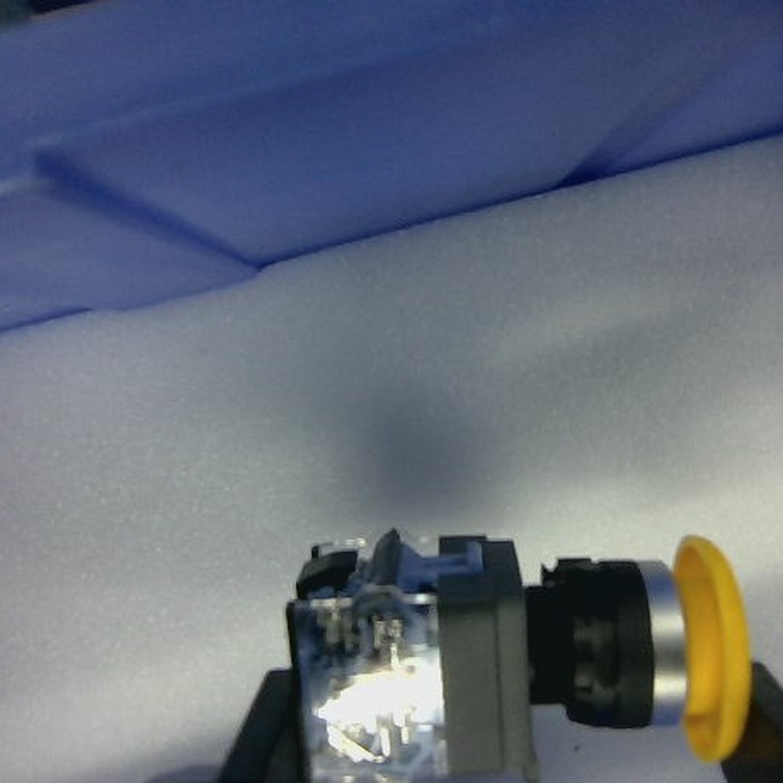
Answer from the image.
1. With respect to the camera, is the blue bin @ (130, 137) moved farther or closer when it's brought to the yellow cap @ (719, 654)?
farther
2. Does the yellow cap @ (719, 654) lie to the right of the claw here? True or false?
true
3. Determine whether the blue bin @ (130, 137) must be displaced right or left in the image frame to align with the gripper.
right
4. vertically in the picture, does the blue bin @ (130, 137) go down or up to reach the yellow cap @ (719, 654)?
down
